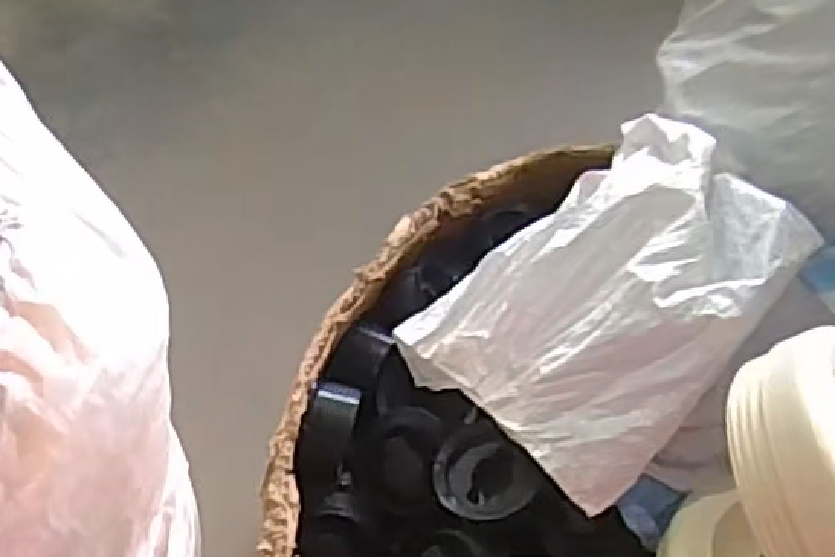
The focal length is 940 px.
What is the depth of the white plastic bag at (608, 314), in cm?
57.7
